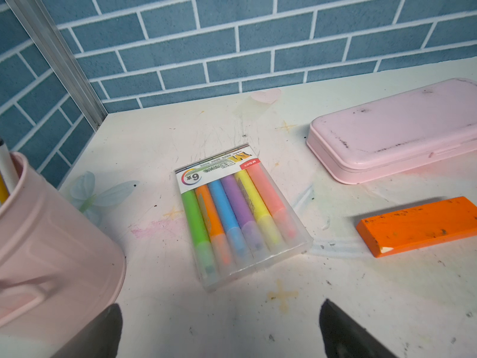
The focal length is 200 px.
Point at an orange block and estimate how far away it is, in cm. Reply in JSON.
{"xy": [426, 226], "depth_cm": 16.2}
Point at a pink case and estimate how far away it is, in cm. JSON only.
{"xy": [412, 130], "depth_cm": 20.3}
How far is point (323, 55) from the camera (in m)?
0.357
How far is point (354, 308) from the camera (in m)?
0.148
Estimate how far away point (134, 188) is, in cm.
26.3
